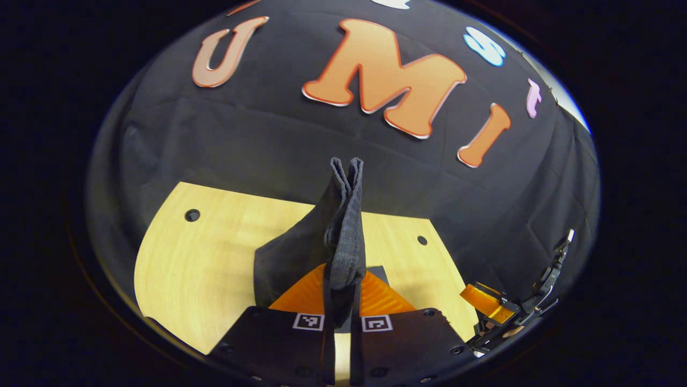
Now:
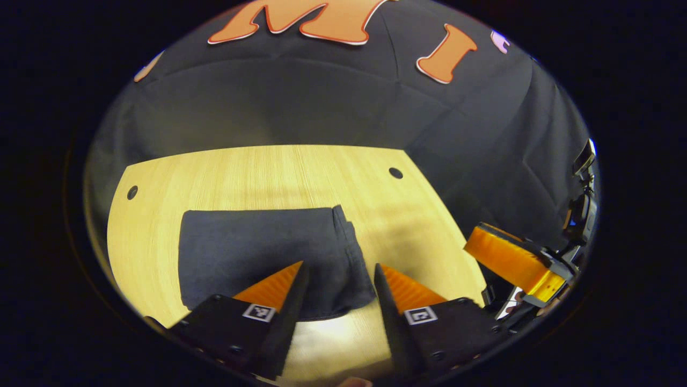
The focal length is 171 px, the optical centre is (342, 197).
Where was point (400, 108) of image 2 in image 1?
[436, 192]
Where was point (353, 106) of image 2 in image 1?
[403, 189]
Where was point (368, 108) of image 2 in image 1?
[414, 191]
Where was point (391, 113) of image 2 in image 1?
[429, 195]
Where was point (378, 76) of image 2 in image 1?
[428, 168]
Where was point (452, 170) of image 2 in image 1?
[464, 234]
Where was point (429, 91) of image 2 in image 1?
[461, 174]
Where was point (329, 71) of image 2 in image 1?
[395, 160]
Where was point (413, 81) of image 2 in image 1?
[451, 168]
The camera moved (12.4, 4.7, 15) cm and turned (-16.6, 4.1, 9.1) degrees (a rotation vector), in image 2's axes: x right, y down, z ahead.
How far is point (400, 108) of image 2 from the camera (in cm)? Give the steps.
In image 1: (436, 192)
Lens distortion: too large to triangulate
Depth by eye ~ 40.3 cm
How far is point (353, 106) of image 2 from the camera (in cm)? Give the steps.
In image 1: (403, 189)
Lens distortion: too large to triangulate
Depth by eye ~ 39.3 cm
